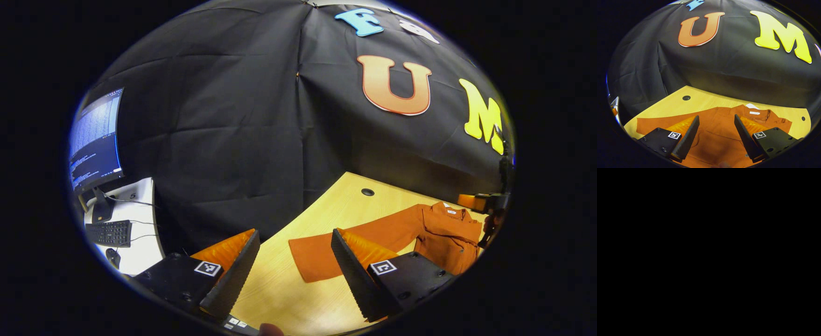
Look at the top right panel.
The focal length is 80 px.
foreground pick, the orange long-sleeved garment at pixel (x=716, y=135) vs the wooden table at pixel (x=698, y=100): the orange long-sleeved garment
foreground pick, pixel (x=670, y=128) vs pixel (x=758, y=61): pixel (x=670, y=128)
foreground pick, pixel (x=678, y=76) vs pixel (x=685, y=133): pixel (x=685, y=133)
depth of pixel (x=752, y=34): 22.4 centimeters
